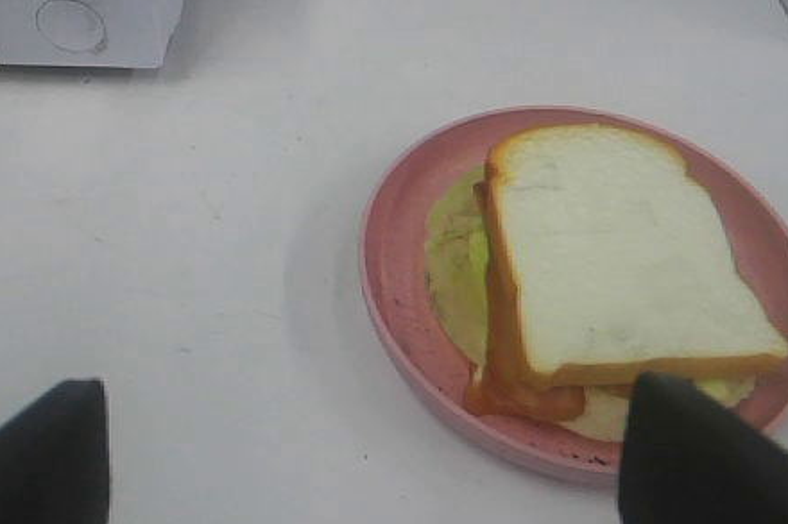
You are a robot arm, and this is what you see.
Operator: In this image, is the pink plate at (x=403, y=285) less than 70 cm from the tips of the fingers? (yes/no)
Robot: yes
